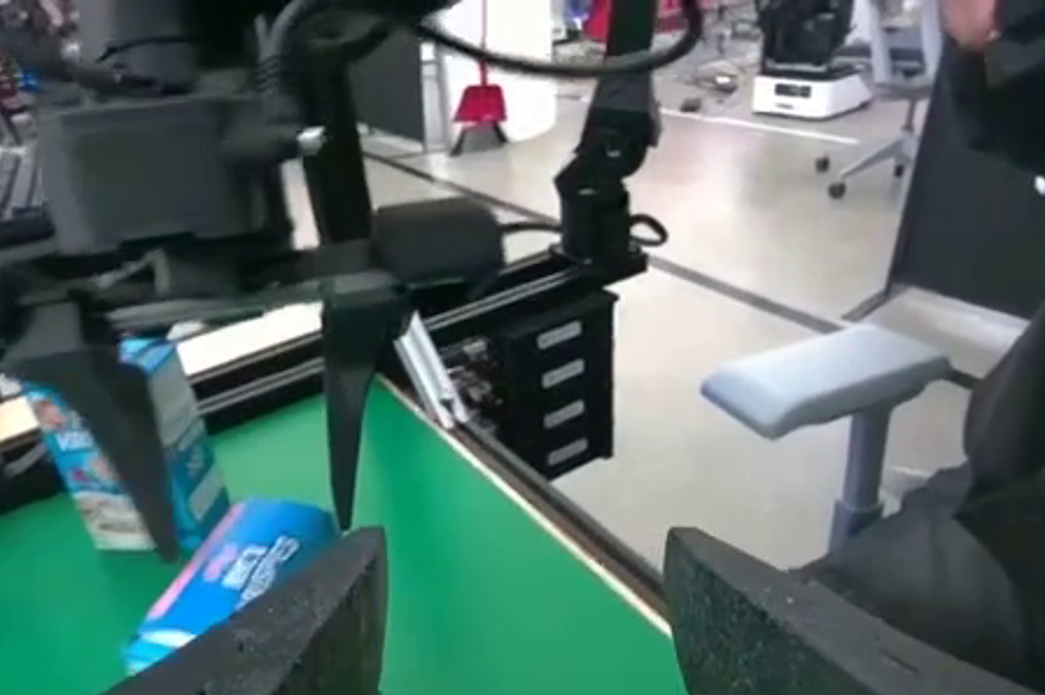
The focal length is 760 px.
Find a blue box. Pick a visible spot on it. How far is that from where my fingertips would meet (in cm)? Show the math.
Where the fingertips would meet: pixel (529, 559), depth ~ 11.0 cm
Blue box: pixel (269, 537), depth ~ 25.2 cm
Ahead = object depth - fingertip depth = 25.2 - 11.0 = 14.2 cm
Right of the fingertips ~ -7.4 cm
Down from the fingertips ~ 1.8 cm
Total distance = sqrt(ahead**2 + right**2 + down**2) = sqrt(14.2**2 + (-7.4)**2 + 1.8**2) = 16.1 cm
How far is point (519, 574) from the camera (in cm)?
40.1
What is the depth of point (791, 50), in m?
3.903
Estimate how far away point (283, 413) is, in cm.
56.4
